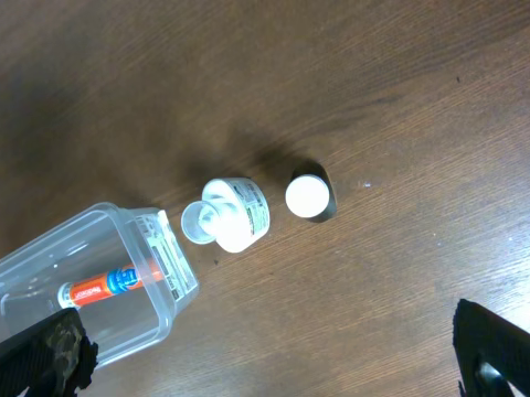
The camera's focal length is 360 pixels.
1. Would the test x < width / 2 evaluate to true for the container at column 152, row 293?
yes
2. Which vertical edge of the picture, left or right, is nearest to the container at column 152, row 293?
left
